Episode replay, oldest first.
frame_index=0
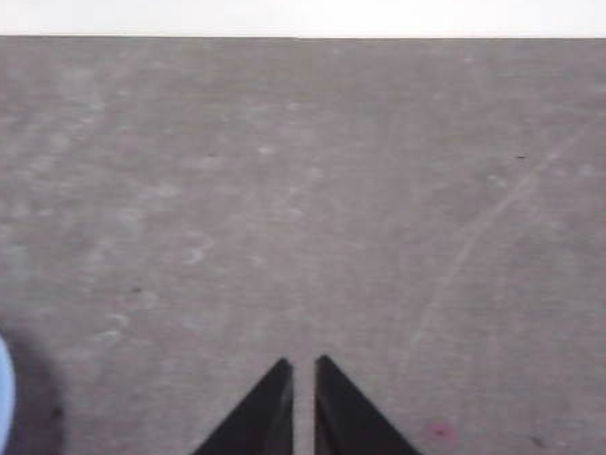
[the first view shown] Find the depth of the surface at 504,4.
approximately 26.2 inches
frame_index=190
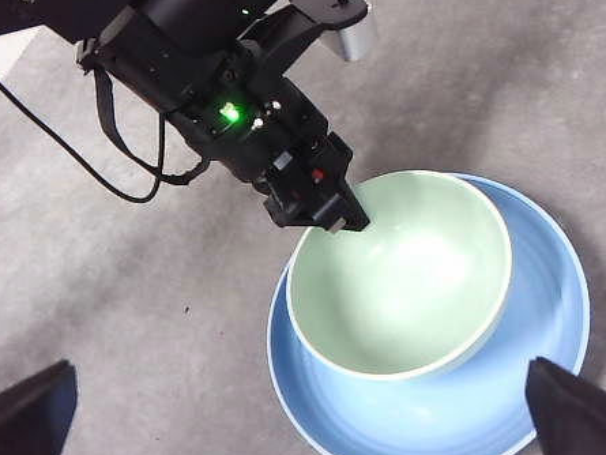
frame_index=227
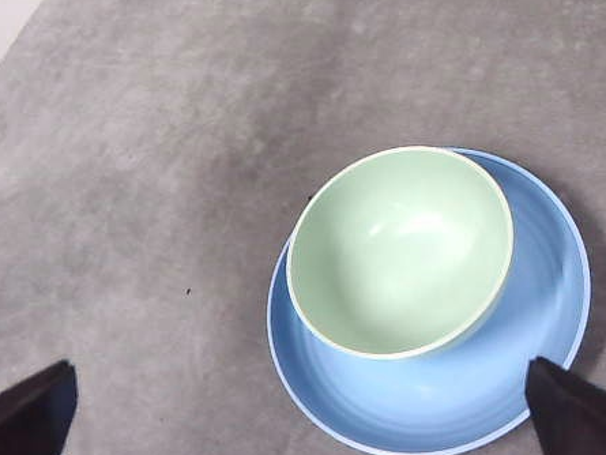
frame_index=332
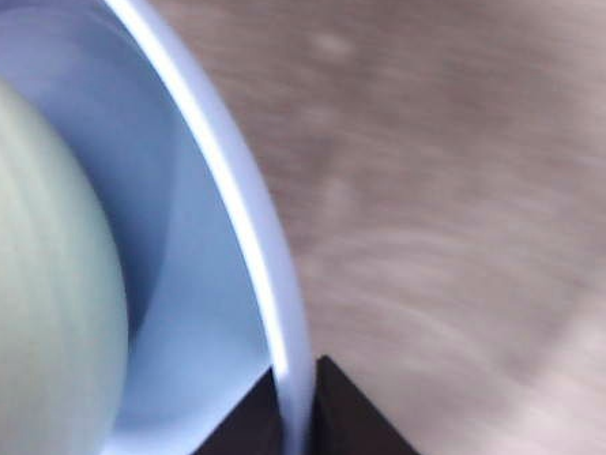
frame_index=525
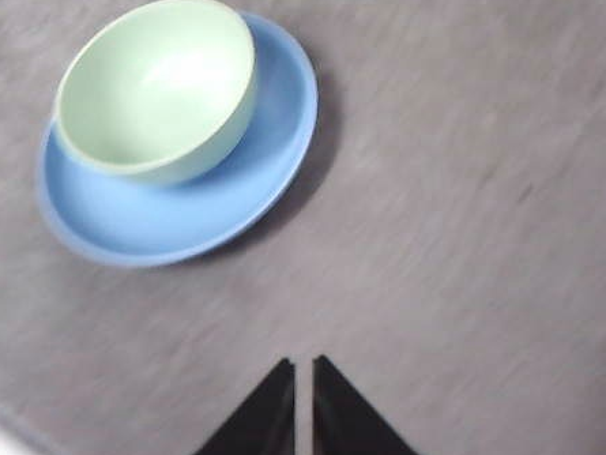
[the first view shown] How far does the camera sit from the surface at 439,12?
approximately 26.5 inches
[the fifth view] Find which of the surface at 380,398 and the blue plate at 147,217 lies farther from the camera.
the blue plate at 147,217
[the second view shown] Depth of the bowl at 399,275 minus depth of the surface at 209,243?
approximately -3.7 inches
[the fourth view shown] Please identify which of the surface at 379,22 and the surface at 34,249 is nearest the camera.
the surface at 34,249
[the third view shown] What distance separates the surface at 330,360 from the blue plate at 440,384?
approximately 2.9 inches
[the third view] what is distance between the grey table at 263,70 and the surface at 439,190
approximately 9.6 inches
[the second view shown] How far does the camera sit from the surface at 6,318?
approximately 22.7 inches
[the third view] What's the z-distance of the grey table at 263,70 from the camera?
approximately 22.3 inches
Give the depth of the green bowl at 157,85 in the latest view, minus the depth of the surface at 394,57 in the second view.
-3.0 inches
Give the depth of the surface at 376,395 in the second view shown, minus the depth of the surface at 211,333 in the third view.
-3.0 inches
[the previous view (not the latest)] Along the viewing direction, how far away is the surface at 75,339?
approximately 4.0 inches
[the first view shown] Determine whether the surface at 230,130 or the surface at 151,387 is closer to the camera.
the surface at 151,387
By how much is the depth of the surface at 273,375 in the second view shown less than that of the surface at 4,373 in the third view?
5.7 inches
